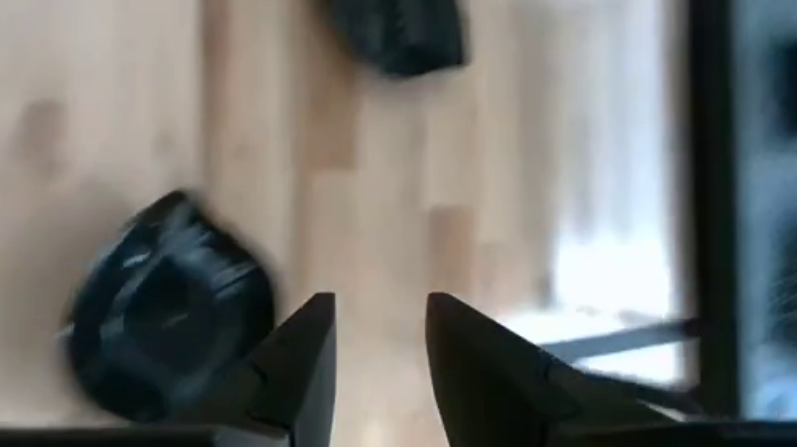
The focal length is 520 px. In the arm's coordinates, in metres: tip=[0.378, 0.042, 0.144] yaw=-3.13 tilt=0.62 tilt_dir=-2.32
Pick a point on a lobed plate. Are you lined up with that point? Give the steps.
Lobed plate: at (161, 327)
Spot straight below the gripper: (232, 285)
Gap right in the picture ~ -0.029 m
Gap up in the picture ~ -0.016 m
Picture right, in the arm's axes = (cos(yaw), sin(yaw)) = (cos(-3.13), sin(-3.13)) = (-1.000, -0.012)
Picture up, in the arm's axes = (-sin(yaw), cos(yaw)) = (0.012, -1.000)
Move = gap right * picture right + gap up * picture up = -0.029 * (-1.000, -0.012) + (-0.016) * (0.012, -1.000) = (0.029, 0.016) m
Target = tip + move = (0.378, 0.042) + (0.029, 0.016) = (0.407, 0.058) m
Distance to move = sqrt(0.029**2 + 0.016**2) = 0.033 m
Lined up (within 0.02 m)? 0.033 >= 0.02, so no
